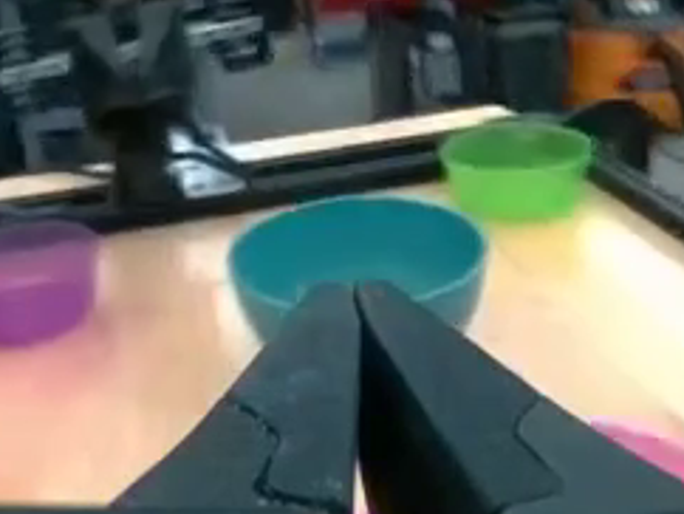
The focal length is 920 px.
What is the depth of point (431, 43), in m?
3.00
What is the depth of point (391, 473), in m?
0.08
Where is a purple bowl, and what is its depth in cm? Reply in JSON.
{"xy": [9, 272], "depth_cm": 59.2}
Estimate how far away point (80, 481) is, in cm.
44.5
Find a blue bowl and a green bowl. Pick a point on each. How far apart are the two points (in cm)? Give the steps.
Blue bowl: pixel (399, 241), depth ~ 56.5 cm
Green bowl: pixel (524, 182), depth ~ 67.7 cm
Offset in the image plane ~ 11.5 cm
Depth offset = 67.7 - 56.5 = 11.2 cm
Total distance = sqrt(offset in the image plane**2 + depth offset**2) = sqrt(11.5**2 + 11.2**2) = 16.1 cm
